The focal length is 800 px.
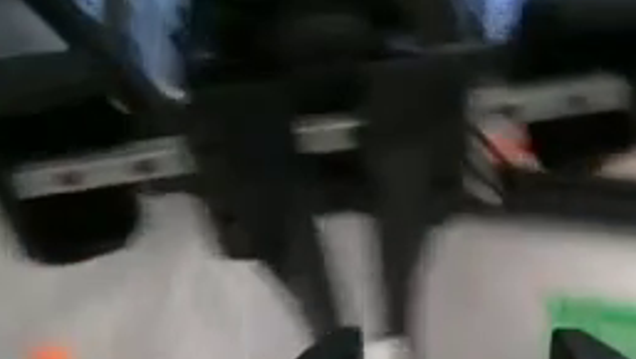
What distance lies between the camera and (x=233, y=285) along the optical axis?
512 mm

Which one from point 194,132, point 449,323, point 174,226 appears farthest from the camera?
point 174,226

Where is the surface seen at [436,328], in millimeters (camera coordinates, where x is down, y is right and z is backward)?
(93, 75, -497)

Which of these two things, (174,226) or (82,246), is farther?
(174,226)

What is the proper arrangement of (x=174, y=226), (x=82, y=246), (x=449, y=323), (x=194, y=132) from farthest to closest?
(x=174, y=226)
(x=449, y=323)
(x=82, y=246)
(x=194, y=132)

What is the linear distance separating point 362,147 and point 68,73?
7.8cm

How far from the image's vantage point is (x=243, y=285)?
513 mm

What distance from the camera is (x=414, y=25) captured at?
0.212 m

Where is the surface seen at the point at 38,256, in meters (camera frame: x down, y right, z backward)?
(0.023, -0.081, -0.244)

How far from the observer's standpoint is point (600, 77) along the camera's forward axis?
0.216 meters

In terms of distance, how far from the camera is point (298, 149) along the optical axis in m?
0.205

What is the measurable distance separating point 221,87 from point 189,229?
375mm

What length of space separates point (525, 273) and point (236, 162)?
15.96 inches

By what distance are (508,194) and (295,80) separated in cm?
44.8

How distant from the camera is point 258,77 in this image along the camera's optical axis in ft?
0.675

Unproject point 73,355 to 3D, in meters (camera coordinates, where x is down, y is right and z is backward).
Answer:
(0.095, -0.130, -0.441)

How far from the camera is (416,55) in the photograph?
204 mm

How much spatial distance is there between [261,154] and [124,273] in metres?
0.333

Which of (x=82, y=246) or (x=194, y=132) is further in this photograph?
(x=82, y=246)

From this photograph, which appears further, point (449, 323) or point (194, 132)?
point (449, 323)

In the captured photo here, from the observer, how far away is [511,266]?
22.43 inches

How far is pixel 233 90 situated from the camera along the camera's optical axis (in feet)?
0.655

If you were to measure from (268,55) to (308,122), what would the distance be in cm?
2.0
